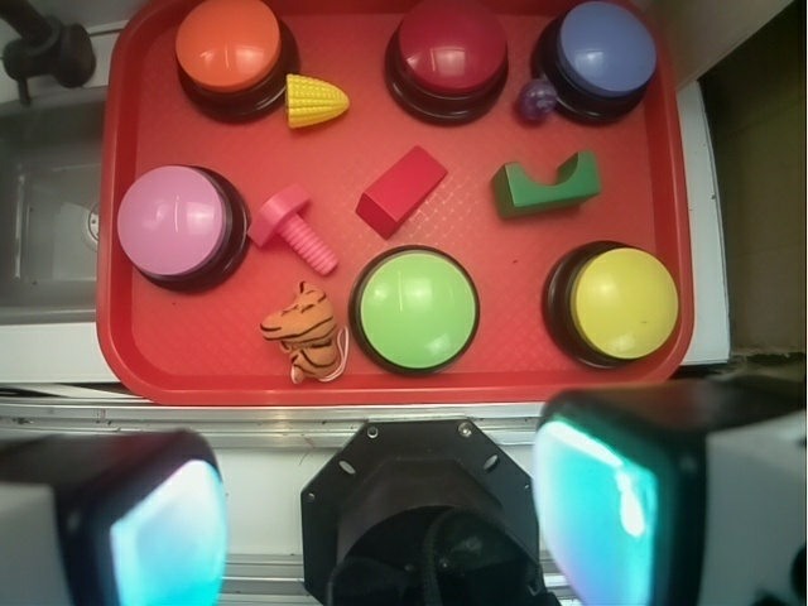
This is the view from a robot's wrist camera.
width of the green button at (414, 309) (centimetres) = 8
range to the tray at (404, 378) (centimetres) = 28
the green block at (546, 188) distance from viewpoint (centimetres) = 26
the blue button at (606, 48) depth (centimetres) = 26
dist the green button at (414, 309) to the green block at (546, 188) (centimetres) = 11
